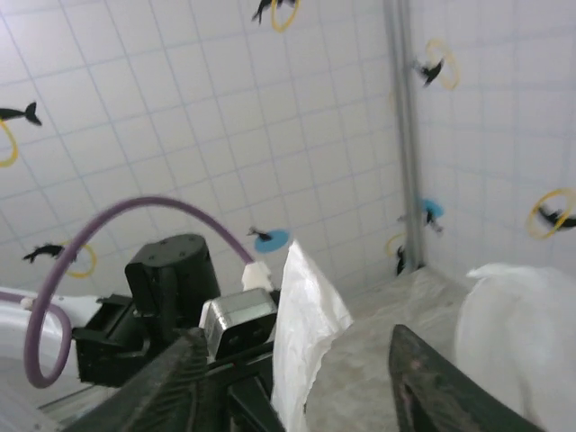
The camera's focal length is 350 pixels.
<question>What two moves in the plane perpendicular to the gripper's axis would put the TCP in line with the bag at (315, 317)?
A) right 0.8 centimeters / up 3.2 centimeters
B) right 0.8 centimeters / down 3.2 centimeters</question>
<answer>B) right 0.8 centimeters / down 3.2 centimeters</answer>
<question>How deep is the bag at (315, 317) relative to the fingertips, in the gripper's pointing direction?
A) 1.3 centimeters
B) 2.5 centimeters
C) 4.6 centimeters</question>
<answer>C) 4.6 centimeters</answer>
